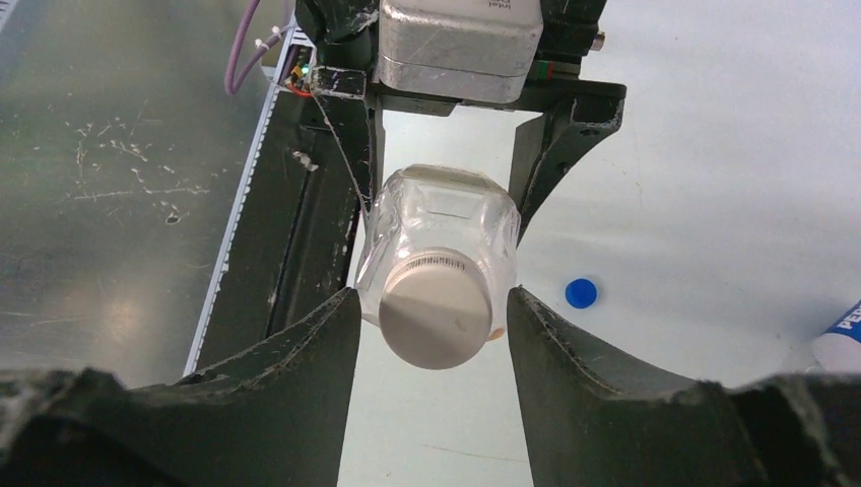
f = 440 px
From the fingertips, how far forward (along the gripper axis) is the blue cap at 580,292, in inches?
6.5
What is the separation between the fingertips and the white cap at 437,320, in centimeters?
0.8
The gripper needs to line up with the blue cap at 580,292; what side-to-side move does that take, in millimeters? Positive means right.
+151
